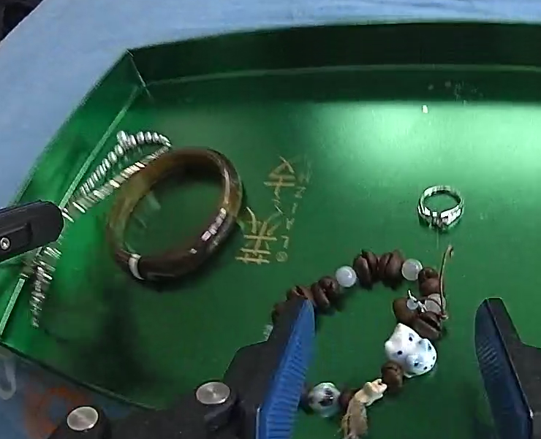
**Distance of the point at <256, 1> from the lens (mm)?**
About 365 millimeters

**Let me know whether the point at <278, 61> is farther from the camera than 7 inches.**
Yes

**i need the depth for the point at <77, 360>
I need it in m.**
About 0.194 meters

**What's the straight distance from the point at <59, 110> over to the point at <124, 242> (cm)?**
About 20.3 centimeters

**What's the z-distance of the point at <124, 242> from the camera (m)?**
About 0.221 meters

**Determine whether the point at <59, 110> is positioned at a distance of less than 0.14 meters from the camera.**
No

